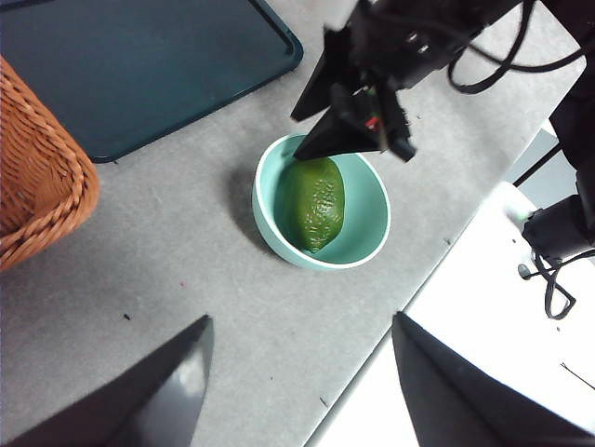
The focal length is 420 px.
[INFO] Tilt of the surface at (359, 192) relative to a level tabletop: 69°
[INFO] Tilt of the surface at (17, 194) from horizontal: 38°
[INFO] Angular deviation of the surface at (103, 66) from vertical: 89°
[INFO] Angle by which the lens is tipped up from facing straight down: 34°
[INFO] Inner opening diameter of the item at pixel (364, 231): 11.3 cm
